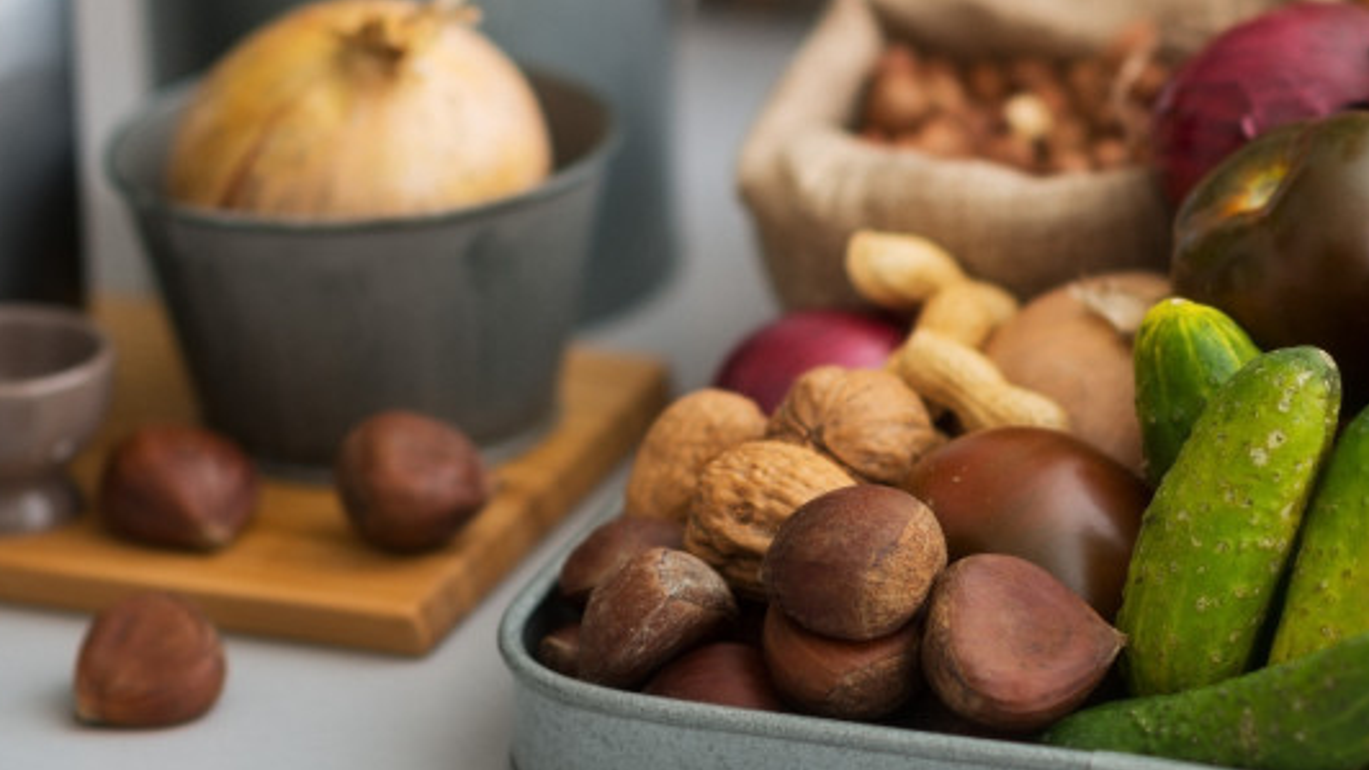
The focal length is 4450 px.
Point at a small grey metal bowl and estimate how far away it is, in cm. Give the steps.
Location: (374, 292)
Endpoints: (165, 310), (580, 281)
Apparent span = sqrt((580 - 165)^2 + (310 - 281)^2) = 416 px
True span ≈ 10.1 cm
Distance = focal length * true span / apparent span = 4450 * 10.1 / 416 = 108.0 cm
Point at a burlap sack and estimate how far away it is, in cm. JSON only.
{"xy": [973, 194], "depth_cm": 109.4}
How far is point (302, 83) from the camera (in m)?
1.087
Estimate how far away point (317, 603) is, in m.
1.035
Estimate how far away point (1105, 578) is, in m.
0.951
